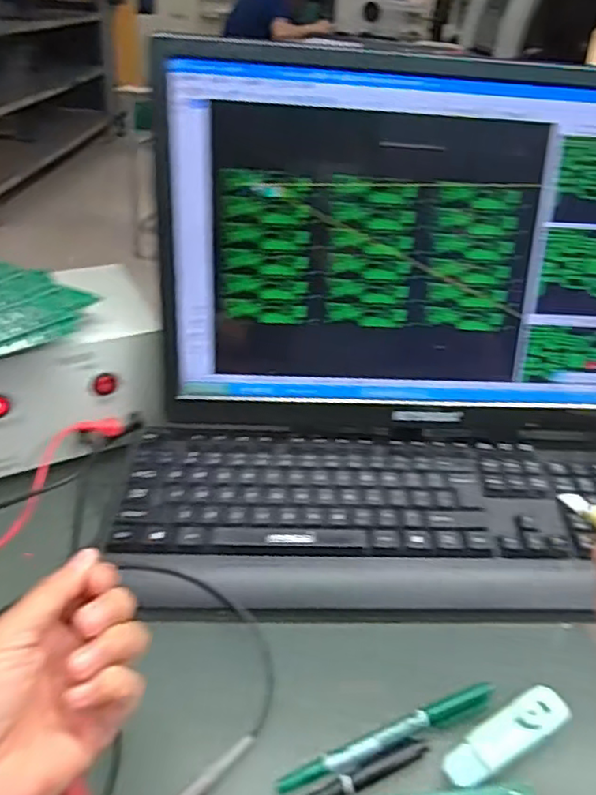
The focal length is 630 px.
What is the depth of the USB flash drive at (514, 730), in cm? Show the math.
Opposite edges: (446, 779), (561, 697)
Actual size ≈ 8.2 cm
Apparent size = √((561 − 446)² + (779 − 697)²) = 141 px
Distance = focal length × actual size ÷ apparent size = 630 × 8.2 ÷ 141 = 36.6 cm
